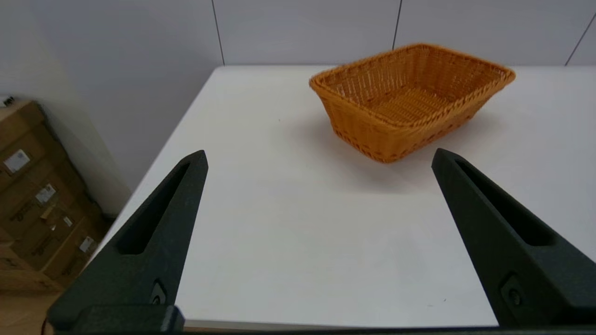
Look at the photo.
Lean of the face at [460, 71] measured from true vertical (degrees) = 8 degrees
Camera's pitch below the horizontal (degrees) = 41 degrees
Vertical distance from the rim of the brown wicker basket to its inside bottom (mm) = 86 millimetres
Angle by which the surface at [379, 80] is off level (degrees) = 79 degrees
